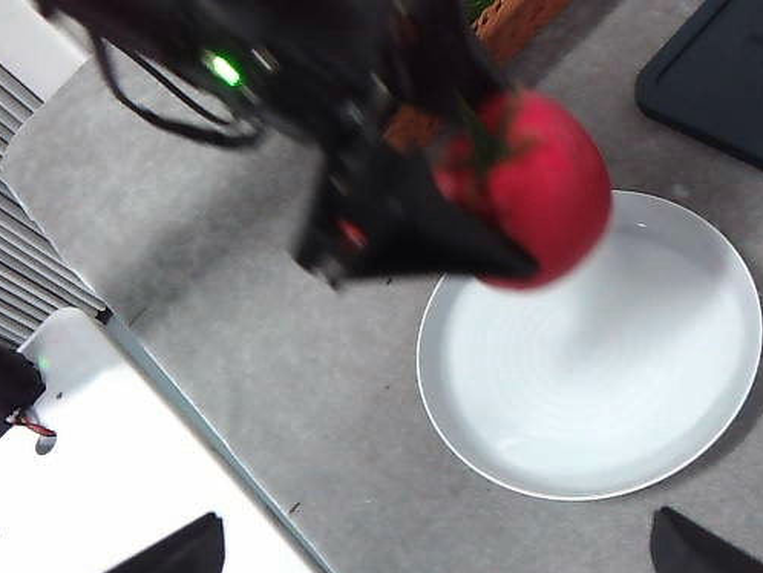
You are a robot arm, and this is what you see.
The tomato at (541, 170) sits 18.5 centimetres from the gripper's fingertips.
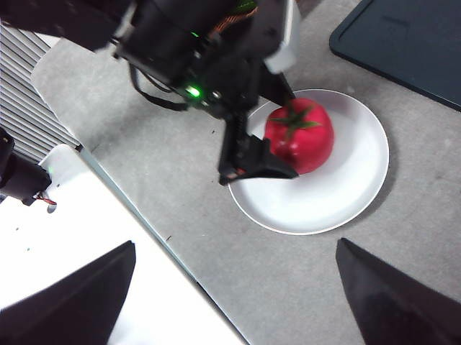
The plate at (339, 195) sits 26.2 centimetres from the gripper's fingertips.
